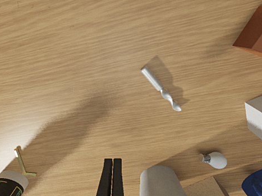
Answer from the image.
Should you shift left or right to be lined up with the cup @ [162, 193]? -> right
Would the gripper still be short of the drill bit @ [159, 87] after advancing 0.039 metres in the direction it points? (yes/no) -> yes
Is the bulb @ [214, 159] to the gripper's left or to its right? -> right
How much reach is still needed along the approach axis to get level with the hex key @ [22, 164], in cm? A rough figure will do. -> approx. 6 centimetres
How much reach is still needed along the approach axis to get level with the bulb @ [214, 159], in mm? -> approx. 44 millimetres
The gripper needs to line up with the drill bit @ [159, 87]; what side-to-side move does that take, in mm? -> right by 51 millimetres
